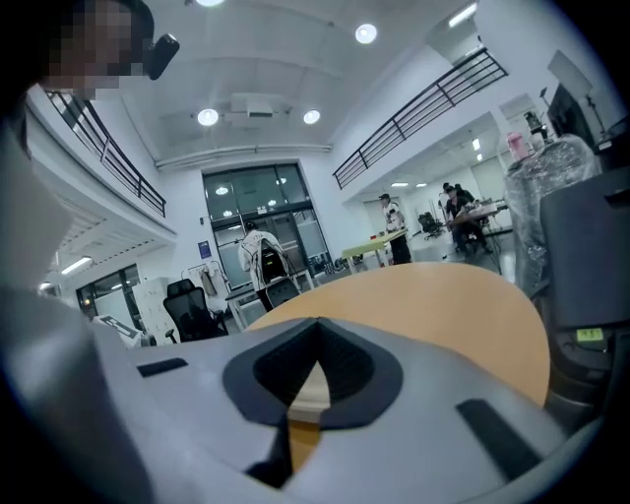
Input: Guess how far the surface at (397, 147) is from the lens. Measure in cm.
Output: 314.5
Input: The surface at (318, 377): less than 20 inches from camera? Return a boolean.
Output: True
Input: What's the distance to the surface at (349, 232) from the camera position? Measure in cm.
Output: 548.2
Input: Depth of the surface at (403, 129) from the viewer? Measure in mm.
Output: 2832
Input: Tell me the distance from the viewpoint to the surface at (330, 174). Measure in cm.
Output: 554.4
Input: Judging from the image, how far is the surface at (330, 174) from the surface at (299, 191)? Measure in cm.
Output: 142.8
